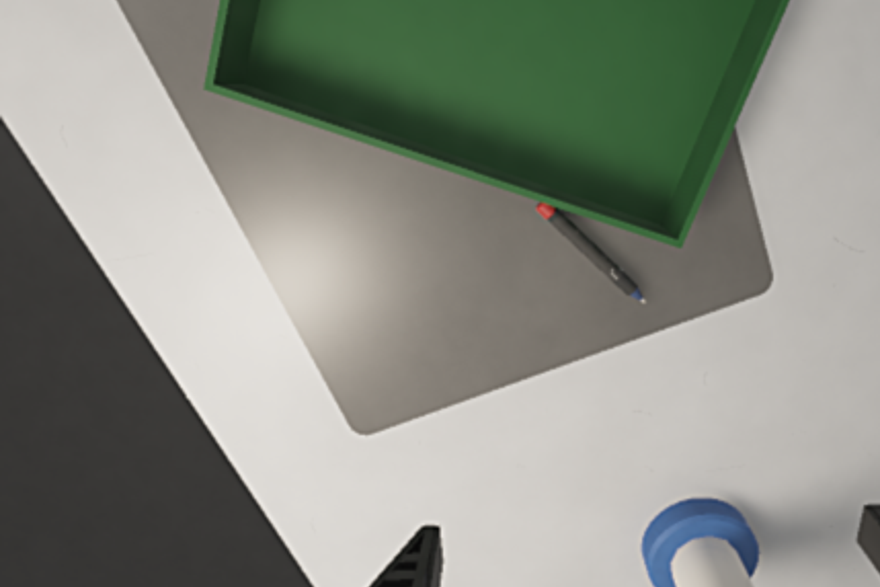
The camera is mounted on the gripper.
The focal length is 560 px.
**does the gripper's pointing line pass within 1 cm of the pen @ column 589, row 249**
No.

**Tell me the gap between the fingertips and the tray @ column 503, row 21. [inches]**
Around 11.5 in.

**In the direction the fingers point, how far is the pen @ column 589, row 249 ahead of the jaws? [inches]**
Around 9.8 in.

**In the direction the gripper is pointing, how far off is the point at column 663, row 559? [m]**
Around 0.228 m.

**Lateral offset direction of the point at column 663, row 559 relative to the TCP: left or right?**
Right.

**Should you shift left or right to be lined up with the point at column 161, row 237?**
Left.

